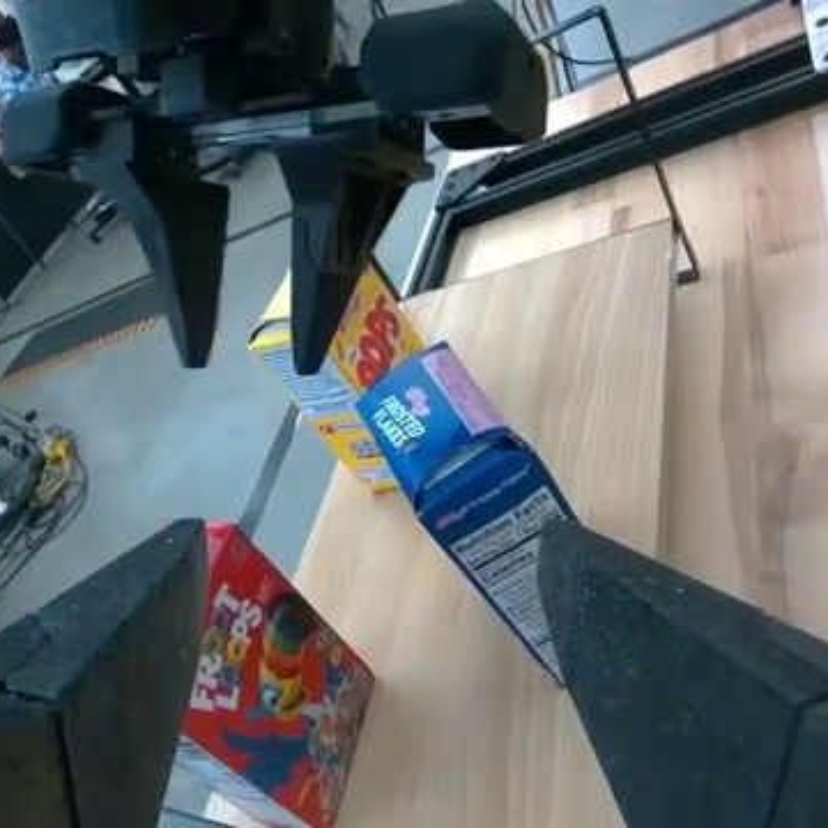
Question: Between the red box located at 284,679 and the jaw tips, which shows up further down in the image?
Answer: the red box located at 284,679

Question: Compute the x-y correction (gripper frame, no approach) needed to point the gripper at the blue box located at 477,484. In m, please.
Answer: right 0.041; down 0.040

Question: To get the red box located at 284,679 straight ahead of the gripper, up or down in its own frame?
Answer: down

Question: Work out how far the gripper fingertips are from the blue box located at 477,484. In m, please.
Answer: 0.124

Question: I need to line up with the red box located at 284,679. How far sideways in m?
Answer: left 0.020

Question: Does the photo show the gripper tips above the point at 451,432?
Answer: no

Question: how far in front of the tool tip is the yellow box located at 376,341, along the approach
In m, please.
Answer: 0.284

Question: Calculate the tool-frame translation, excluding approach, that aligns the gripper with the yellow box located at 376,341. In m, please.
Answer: right 0.024; down 0.038

